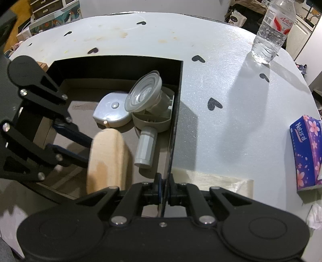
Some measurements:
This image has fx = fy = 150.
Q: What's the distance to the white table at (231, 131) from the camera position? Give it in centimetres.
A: Its depth is about 20.5 cm.
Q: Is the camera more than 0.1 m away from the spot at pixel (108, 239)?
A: no
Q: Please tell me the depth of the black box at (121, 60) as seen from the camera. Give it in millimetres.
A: Roughly 168 mm.
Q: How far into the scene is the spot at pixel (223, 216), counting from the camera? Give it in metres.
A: Roughly 0.062 m.
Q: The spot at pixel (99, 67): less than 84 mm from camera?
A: no
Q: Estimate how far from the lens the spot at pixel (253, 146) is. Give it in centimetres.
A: Approximately 19.7 cm.
